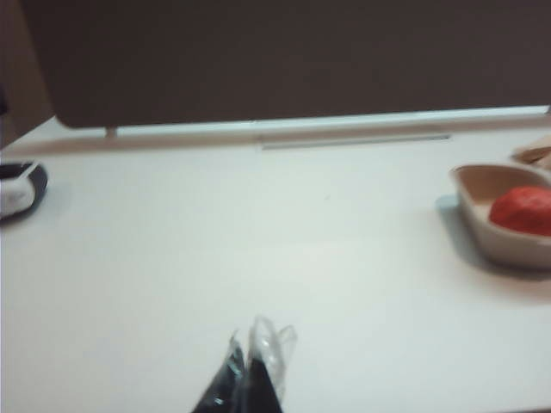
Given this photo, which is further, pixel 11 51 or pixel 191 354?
pixel 11 51

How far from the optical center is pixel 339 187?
0.58 metres

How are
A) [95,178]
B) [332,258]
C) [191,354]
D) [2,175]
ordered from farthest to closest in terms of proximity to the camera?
[95,178]
[2,175]
[332,258]
[191,354]

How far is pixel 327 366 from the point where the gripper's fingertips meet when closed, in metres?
0.22

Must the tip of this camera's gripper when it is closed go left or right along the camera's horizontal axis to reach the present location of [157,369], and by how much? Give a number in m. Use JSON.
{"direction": "left", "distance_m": 0.086}

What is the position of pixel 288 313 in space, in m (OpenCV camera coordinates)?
(0.005, 0.095, 0.348)

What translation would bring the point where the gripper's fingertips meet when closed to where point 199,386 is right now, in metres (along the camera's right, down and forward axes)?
(-0.051, 0.092, 0.189)

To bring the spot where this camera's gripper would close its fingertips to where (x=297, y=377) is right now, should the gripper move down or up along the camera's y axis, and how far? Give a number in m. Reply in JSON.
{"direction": "down", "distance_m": 0.087}

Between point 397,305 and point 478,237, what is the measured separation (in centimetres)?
13.3

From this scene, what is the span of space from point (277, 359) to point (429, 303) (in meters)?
0.15

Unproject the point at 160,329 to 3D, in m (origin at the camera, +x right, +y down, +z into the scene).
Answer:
(-0.105, 0.104, 0.336)

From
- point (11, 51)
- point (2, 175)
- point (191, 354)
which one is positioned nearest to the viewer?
point (191, 354)

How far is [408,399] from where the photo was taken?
0.27m

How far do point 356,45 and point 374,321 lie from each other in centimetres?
61.2

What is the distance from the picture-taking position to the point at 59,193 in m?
0.59

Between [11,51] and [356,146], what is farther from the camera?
[11,51]

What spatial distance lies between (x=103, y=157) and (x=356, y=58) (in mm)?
527

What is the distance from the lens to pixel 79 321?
347 mm

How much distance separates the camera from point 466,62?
81.5 centimetres

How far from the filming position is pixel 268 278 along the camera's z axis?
15.50 inches

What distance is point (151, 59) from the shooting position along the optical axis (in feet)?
2.50

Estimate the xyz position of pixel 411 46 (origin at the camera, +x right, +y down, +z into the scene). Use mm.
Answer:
(258, -324, 786)

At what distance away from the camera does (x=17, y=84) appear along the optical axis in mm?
2397

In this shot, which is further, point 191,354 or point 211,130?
point 211,130

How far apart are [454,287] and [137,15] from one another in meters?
0.70

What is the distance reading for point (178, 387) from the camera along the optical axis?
11.17 inches

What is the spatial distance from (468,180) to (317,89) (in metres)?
0.41
